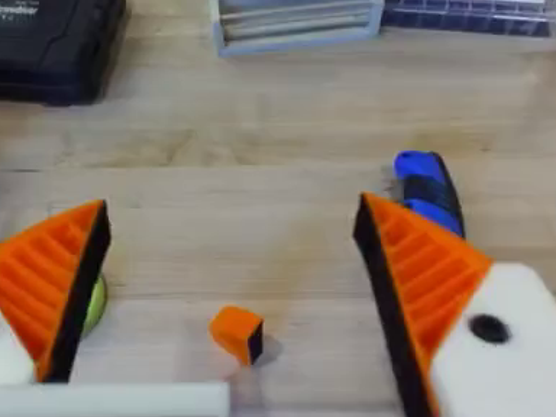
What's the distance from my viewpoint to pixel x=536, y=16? 57.9 cm.
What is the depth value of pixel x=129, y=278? 46.7 cm.
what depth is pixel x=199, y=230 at 49.0 cm.
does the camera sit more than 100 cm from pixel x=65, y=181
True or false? False.
